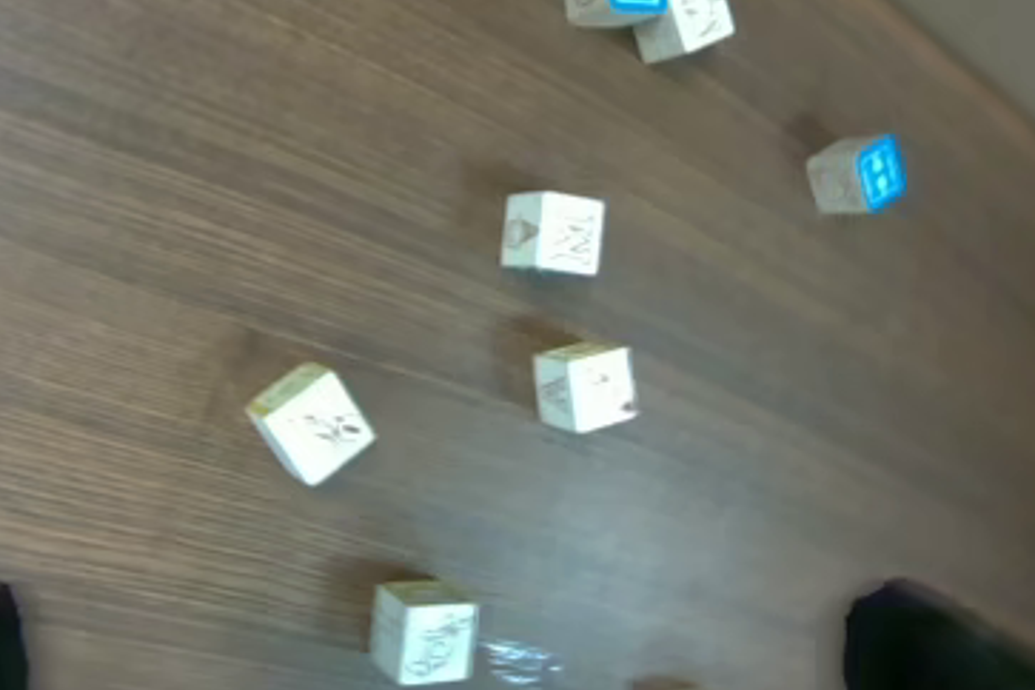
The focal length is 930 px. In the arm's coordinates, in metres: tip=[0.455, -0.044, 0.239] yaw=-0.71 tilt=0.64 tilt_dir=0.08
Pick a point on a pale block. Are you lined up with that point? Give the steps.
Pale block: pixel (309, 417)
Spot straight below the gripper: (111, 382)
Gap right in the picture ≈ 0.062 m
Gap up in the picture ≈ -0.011 m
Picture right, in the arm's axes = (cos(yaw), sin(yaw)) = (cos(-0.71), sin(-0.71)) = (0.758, -0.652)
Picture up, in the arm's axes = (-sin(yaw), cos(yaw)) = (0.652, 0.758)
Move = gap right × picture right + gap up × picture up = 0.062 × (0.758, -0.652) + (-0.011) × (0.652, 0.758) = (0.040, -0.049) m
New position = tip + move = (0.455, -0.044) + (0.040, -0.049) = (0.495, -0.093) m
Length of the move = √(0.040² + (-0.049)²) = 0.063 m
Lined up (within 0.02 m)? 0.063 ≥ 0.02, so no
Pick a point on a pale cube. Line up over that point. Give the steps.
Pale cube: pixel (585, 397)
Spot straight below the gripper: (111, 382)
Gap right in the picture ≈ 0.179 m
Gap up in the picture ≈ -0.009 m
Picture right, in the arm's axes = (cos(yaw), sin(yaw)) = (cos(-0.71), sin(-0.71)) = (0.758, -0.652)
Picture up, in the arm's axes = (-sin(yaw), cos(yaw)) = (0.652, 0.758)
Move = gap right × picture right + gap up × picture up = 0.179 × (0.758, -0.652) + (-0.009) × (0.652, 0.758) = (0.130, -0.124) m
New position = tip + move = (0.455, -0.044) + (0.130, -0.124) = (0.585, -0.168) m
Length of the move = √(0.130² + (-0.124)²) = 0.180 m
Lined up to begin with (within 0.02 m)? 0.180 ≥ 0.02, so no
